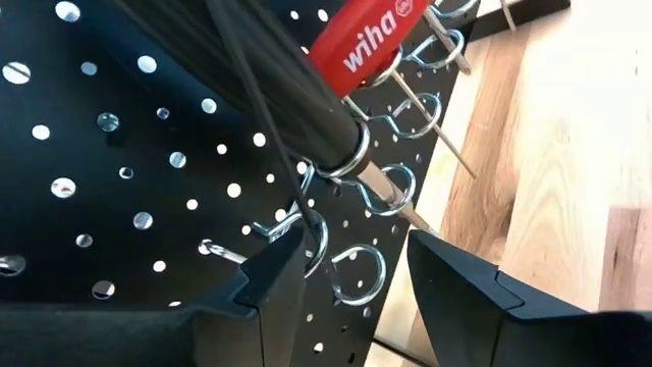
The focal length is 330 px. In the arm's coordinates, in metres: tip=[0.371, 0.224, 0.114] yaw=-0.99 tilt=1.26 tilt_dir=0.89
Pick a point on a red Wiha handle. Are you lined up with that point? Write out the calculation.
Red Wiha handle: at (357, 51)
Where the gripper would land, going straight down: (495, 334)
Gap right in the picture ≈ 0.028 m, ignoring height (the point only appears left of the landing spot because of the viewpoint)
Gap up in the picture ≈ 0.059 m
Picture right, in the arm's axes = (cos(yaw), sin(yaw)) = (cos(-0.99), sin(-0.99)) = (0.549, -0.836)
Picture up, in the arm's axes = (-sin(yaw), cos(yaw)) = (0.836, 0.549)
Move = gap right × picture right + gap up × picture up = 0.028 × (0.549, -0.836) + 0.059 × (0.836, 0.549) = (0.065, 0.009) m
Goal = tip + move = (0.371, 0.224) + (0.065, 0.009) = (0.436, 0.233) m
Length of the move = √(0.065² + 0.009²) = 0.066 m
Lined up (within 0.02 m)? 0.066 ≥ 0.02, so no
